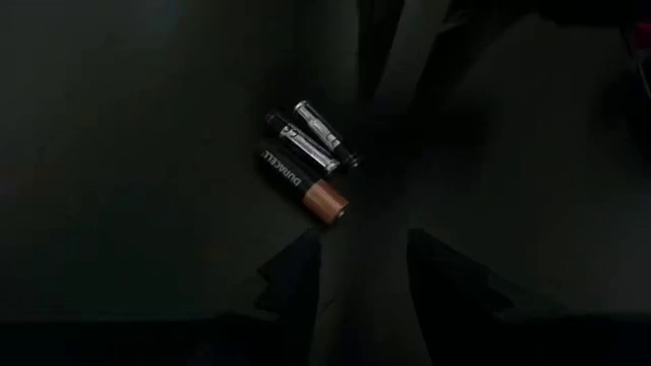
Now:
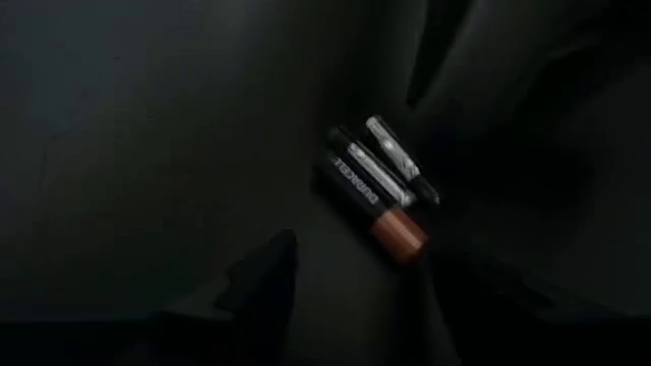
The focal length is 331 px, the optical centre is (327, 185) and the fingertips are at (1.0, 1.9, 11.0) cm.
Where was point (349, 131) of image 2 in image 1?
[282, 116]
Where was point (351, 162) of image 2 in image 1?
[286, 142]
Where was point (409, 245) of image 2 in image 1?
[332, 209]
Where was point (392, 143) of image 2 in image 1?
[316, 122]
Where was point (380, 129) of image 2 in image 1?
[306, 112]
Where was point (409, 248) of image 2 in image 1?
[332, 212]
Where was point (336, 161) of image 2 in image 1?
[265, 154]
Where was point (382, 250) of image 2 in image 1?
[315, 216]
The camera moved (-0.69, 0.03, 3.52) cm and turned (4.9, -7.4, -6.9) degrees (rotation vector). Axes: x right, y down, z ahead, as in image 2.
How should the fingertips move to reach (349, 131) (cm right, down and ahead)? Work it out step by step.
In image 1: (282, 116)
Lens distortion: small
With the camera's turn undone = (282, 116) rotated by (-4.9, 7.4, 6.9) degrees = (332, 143)
Parallax in x = 332 - 349 = -17 px
Pixels from centre = 332 - 327 = 5 px
Depth = (focal length * move right - pixels from centre * move ahead) / parallax = (331 * (-0.69) - 5 * 3.52) / (-17) = (-228.39 - 17.6) / (-17) = -245.99 / (-17) = 14.5 cm
Right of the camera = (x - centre x) * depth / focal length = (349 - 327) * 14.5 / 331 = 1.0 cm
Down from the camera = (y - centre y) * depth / focal length = (131 - 185) * 14.5 / 331 = -2.4 cm
Offset = (right, down, depth) - fingertips = (1.0, -2.4, 14.5) - (1.0, 1.9, 11.0) = (0.0, -4.3, 3.5) cm
Is that point where the fingertips would close? no
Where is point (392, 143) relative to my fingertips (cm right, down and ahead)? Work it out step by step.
In image 1: (316, 122)
Lens distortion: small
With the camera's turn undone = (316, 122) rotated by (-4.9, 7.4, 6.9) degrees = (365, 152)
Parallax in x = 365 - 392 = -27 px
Pixels from centre = 365 - 327 = 38 px
Depth = (focal length * move right - pixels from centre * move ahead) / parallax = (331 * (-0.69) - 38 * 3.52) / (-27) = (-228.39 - 133.76) / (-27) = -362.15 / (-27) = 13.4 cm
Right of the camera = (x - centre x) * depth / focal length = (392 - 327) * 13.4 / 331 = 2.6 cm
Down from the camera = (y - centre y) * depth / focal length = (143 - 185) * 13.4 / 331 = -1.7 cm
Offset = (right, down, depth) - fingertips = (2.6, -1.7, 13.4) - (1.0, 1.9, 11.0) = (1.6, -3.6, 2.4) cm
Is that point where the fingertips would close? no
